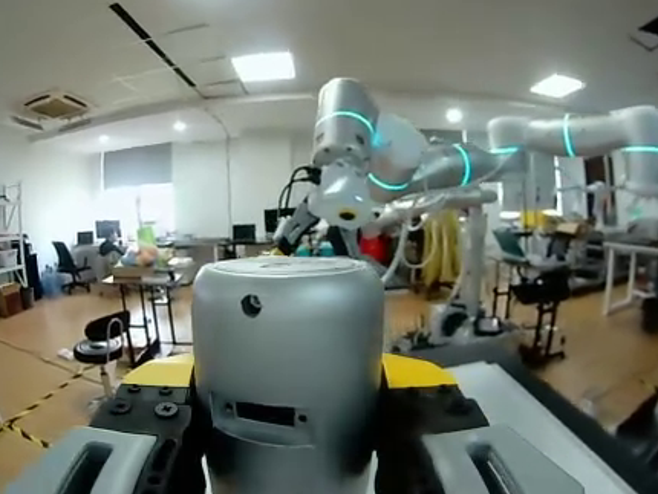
Is the camera closer to the surface at (115, 121) than to the surface at (420, 144)? No.
depth of the surface at (534, 84)
I need it in cm. 321 cm.
For this image, is the surface at (184, 87) less than 700 cm away from the camera? Yes.
What's the length of the vector from the surface at (184, 87) to the surface at (420, 144)? I need it in cm. 353 cm.
Where along the depth axis is the surface at (69, 152), counting from the camera? I need it in cm. 416 cm.
Say the depth of the surface at (51, 45). I need it in cm. 148 cm.
What's the z-distance of the surface at (510, 340) from the camera? I need it in cm. 188 cm.
